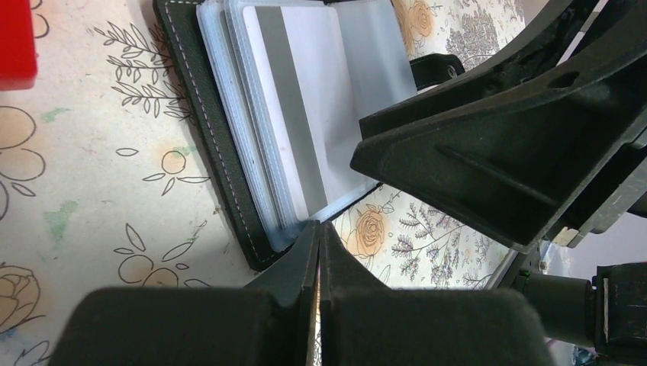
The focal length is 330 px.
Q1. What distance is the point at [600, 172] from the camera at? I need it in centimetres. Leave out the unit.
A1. 12.7

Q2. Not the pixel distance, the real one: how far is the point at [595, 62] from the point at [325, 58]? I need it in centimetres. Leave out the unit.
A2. 10.2

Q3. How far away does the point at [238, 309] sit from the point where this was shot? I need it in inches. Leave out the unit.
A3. 1.3

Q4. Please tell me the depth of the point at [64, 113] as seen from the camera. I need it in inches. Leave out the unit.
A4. 3.6

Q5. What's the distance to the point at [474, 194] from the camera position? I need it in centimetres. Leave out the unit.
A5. 14.1

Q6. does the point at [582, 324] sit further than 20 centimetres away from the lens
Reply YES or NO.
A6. YES

